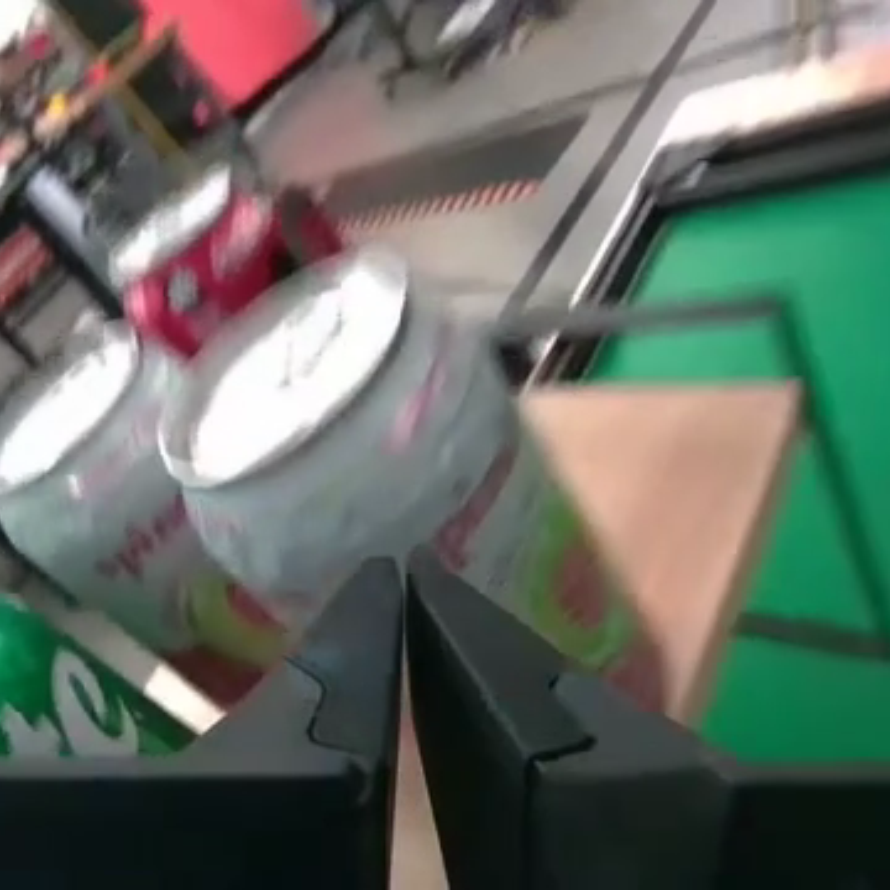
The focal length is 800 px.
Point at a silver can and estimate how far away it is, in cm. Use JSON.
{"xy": [352, 453], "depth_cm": 12.7}
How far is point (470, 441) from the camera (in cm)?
13.1
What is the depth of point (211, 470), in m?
0.137
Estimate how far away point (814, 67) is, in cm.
60.6
